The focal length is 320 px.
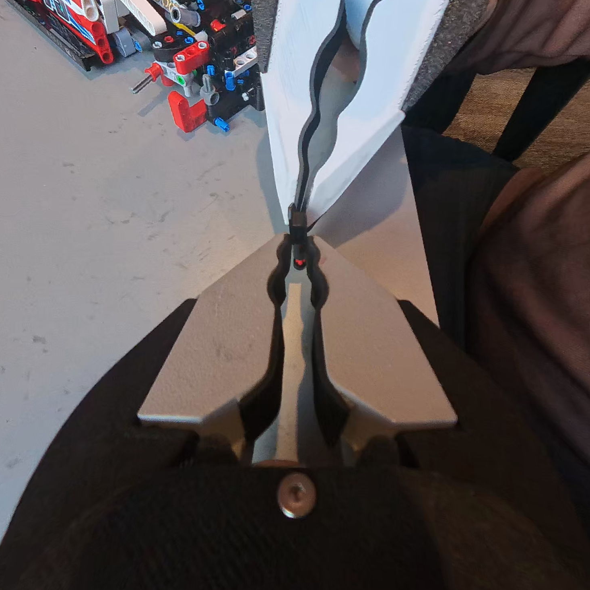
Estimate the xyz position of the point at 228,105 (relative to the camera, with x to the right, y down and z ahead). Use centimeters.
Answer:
(-4.0, -11.7, 18.9)

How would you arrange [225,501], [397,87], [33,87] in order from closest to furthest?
1. [225,501]
2. [397,87]
3. [33,87]

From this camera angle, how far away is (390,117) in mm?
122

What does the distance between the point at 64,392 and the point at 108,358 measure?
0.068ft

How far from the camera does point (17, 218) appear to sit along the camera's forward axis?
6.49 inches

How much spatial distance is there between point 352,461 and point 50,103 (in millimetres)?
256

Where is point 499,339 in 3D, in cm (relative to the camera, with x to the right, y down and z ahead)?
(14.5, 3.0, 23.0)

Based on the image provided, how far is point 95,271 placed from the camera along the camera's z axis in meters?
0.16

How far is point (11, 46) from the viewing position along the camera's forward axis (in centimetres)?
19.6

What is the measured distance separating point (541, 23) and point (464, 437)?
0.981ft

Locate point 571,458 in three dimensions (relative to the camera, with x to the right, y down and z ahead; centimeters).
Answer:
(16.0, 9.3, 19.3)

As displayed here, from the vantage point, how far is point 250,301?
0.312 feet

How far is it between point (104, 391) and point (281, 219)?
5.13 inches

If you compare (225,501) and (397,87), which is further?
(397,87)

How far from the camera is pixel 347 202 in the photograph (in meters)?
0.19

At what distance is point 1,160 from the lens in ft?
0.57

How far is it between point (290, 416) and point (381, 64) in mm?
151

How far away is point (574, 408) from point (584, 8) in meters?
0.26

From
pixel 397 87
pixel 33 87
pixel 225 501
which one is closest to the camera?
pixel 225 501

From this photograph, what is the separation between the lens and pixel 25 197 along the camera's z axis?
0.17 metres

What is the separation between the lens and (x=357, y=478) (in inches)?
2.13
